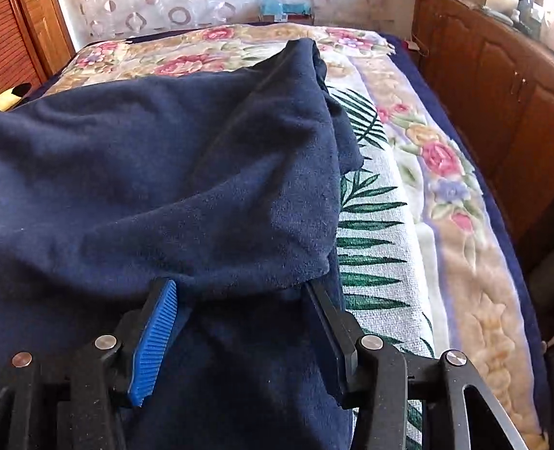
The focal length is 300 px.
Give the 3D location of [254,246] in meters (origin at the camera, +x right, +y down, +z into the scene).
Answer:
(-0.008, 0.008, 0.112)

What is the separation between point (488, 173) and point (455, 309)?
0.957 m

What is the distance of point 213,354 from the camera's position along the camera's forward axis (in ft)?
0.362

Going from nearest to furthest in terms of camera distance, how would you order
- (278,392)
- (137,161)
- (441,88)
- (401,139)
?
(278,392) < (137,161) < (401,139) < (441,88)

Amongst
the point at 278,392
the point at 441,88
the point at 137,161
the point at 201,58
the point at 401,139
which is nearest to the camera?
the point at 278,392

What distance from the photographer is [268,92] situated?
15.7 cm

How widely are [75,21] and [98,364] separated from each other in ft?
7.845

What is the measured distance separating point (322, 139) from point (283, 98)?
0.116ft

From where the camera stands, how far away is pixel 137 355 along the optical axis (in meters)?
0.068

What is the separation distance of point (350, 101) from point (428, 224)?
0.318 metres

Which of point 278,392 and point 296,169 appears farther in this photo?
point 296,169

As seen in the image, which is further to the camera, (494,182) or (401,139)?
(494,182)

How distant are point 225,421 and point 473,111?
143.9 centimetres

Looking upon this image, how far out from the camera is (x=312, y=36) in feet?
3.308

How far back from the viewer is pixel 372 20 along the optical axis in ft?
4.792

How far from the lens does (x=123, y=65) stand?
93.7cm

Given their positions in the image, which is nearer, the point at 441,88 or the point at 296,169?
the point at 296,169

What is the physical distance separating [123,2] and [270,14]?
0.994 metres

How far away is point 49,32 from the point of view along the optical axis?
1212 mm

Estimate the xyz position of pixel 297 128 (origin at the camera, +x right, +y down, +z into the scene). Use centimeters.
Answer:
(1.0, -4.5, 13.3)

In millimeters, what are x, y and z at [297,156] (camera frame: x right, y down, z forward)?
(9, -29, 125)

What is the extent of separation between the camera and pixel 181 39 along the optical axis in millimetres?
1043

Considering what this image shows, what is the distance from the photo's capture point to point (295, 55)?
0.548 ft
